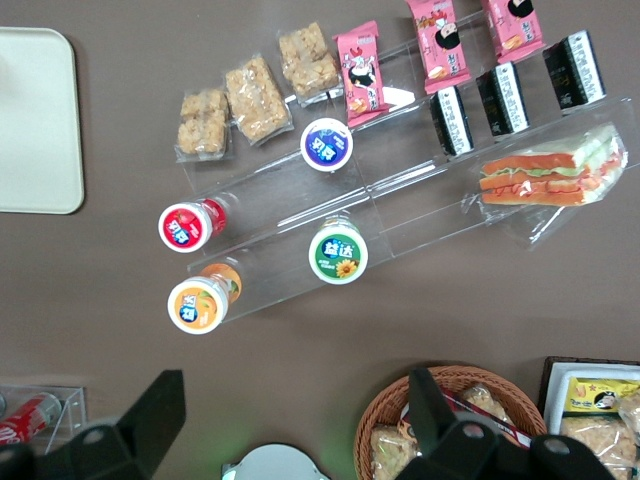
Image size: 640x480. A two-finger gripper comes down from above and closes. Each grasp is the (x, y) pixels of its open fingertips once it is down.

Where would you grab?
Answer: [[302, 248], [376, 249]]

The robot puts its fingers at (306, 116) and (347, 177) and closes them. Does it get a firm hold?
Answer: Yes

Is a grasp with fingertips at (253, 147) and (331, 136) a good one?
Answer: No

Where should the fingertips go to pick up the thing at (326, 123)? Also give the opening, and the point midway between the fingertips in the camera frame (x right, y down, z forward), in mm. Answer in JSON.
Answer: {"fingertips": [[297, 161], [358, 132]], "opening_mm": 75, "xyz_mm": [4, -104, 430]}

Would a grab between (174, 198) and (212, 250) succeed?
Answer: Yes

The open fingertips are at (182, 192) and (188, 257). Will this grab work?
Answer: Yes

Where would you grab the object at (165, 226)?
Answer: [[181, 194], [204, 254]]

